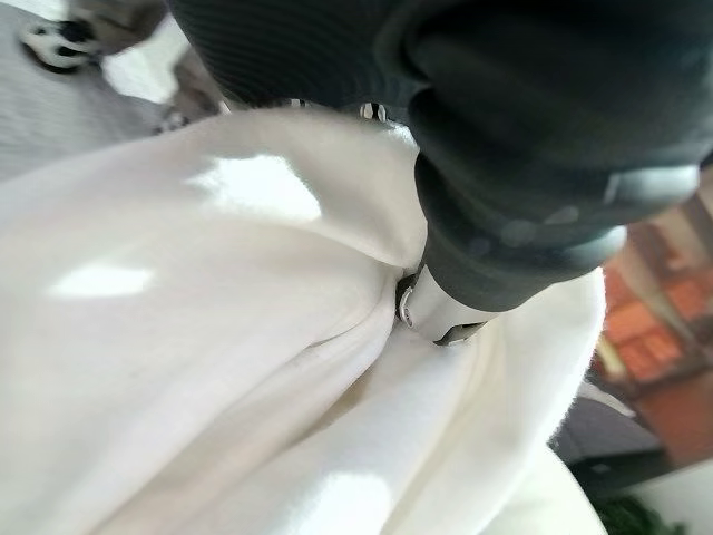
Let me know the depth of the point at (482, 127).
Roughly 53 millimeters from the viewpoint.
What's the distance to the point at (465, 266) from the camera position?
Maybe 77 millimeters.
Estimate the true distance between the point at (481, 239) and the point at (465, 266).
I get 9 millimeters.
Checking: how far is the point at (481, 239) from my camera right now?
That's 70 millimeters.
